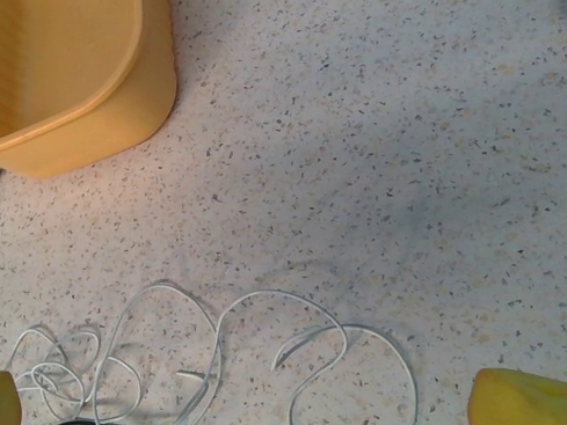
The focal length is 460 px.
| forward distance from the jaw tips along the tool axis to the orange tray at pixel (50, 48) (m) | 0.333 |
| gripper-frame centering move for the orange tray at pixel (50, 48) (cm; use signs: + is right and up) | [-15.7, 3.9] |
